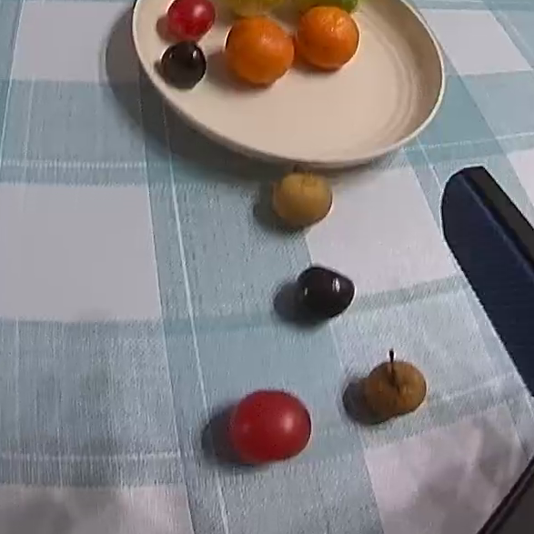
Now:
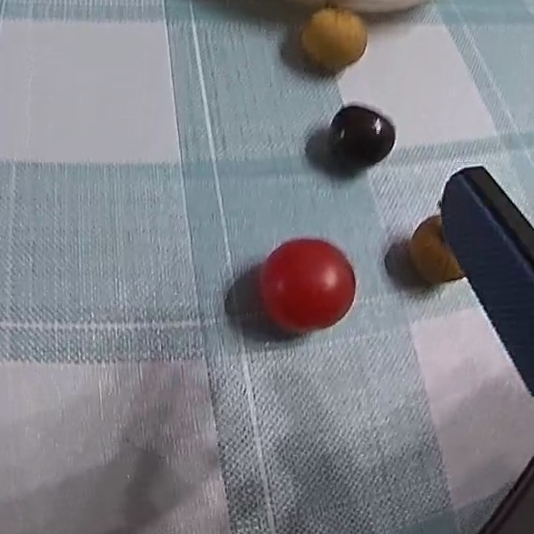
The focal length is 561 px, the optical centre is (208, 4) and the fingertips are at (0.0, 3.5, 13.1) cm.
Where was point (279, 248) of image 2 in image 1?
[245, 398]
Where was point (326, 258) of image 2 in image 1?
[285, 406]
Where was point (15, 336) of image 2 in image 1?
[26, 466]
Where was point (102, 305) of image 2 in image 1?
[97, 441]
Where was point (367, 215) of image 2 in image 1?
[329, 359]
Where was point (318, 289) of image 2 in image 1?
[278, 431]
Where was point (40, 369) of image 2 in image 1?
[47, 492]
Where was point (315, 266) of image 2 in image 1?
[275, 412]
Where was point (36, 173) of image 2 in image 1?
[37, 330]
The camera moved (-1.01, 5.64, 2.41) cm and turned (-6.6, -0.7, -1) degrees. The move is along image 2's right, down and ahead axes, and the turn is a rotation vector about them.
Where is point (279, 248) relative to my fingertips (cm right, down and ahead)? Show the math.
In image 1: (245, 398)
Lens distortion: too large to triangulate
Depth: about 18.7 cm
Right of the camera: about 2.5 cm
Down from the camera: about 8.8 cm
Offset = (right, down, depth) - fingertips = (2.5, 8.8, 18.7) - (0.0, 3.5, 13.1) = (2.5, 5.3, 5.6) cm
Between the fingers? no
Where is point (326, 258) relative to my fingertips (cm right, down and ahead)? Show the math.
In image 1: (285, 406)
Lens distortion: too large to triangulate
Depth: about 17.8 cm
Right of the camera: about 4.1 cm
Down from the camera: about 8.9 cm
Offset = (right, down, depth) - fingertips = (4.1, 8.9, 17.8) - (0.0, 3.5, 13.1) = (4.1, 5.4, 4.7) cm
Between the fingers? no
